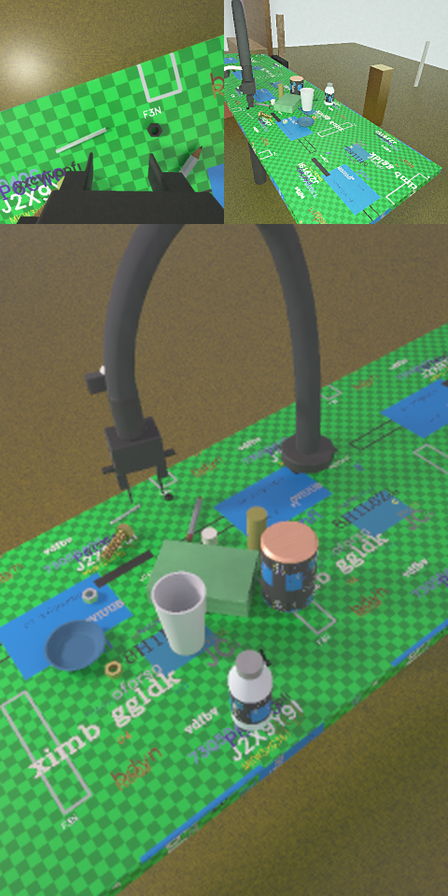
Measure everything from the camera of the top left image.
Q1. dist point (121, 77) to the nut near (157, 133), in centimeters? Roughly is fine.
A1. 7

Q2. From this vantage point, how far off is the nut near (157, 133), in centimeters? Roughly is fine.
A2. 19

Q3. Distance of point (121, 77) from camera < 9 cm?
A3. Nope

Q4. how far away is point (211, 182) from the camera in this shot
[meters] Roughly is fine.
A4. 0.21

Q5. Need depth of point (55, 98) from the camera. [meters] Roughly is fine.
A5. 0.19

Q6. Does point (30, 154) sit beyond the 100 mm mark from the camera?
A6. Yep

